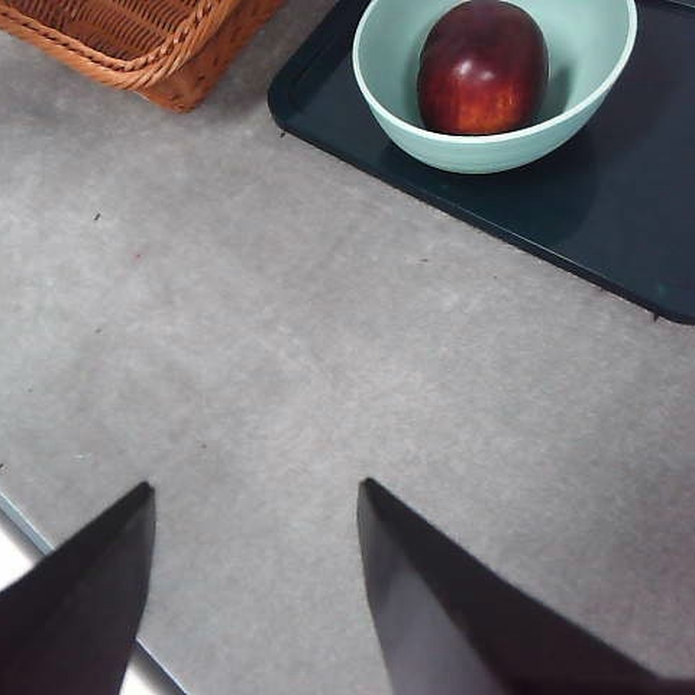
1. If the image were flipped top to bottom before planning, on which side, right or left, would the basket near (162, 49) appear?
left
2. Does a rightward nudge carry the dark tray near (610, 209) toward the centre or away from the centre of the image?
away from the centre
3. If the teal bowl near (591, 35) slid sideways at a constant speed, which way, left or right, would get it out of the photo sooner?
right
